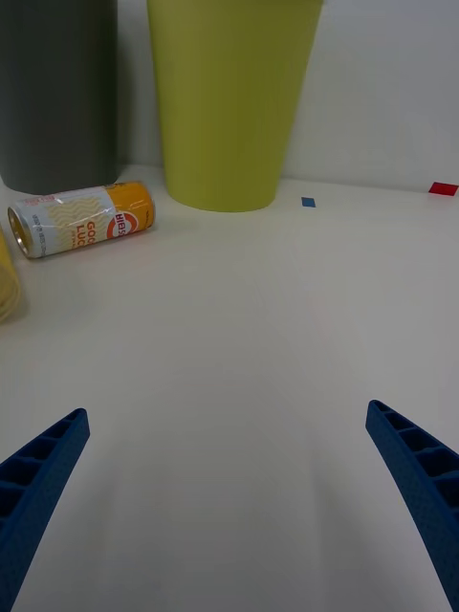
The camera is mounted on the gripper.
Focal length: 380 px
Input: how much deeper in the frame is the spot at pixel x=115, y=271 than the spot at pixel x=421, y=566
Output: 7.1 inches.
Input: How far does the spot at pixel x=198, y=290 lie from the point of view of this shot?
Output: 13.2 inches.
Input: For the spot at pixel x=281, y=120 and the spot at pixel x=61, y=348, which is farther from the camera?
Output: The spot at pixel x=281, y=120.
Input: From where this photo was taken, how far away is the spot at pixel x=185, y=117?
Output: 16.9 inches.
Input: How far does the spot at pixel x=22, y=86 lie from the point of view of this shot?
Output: 15.9 inches.
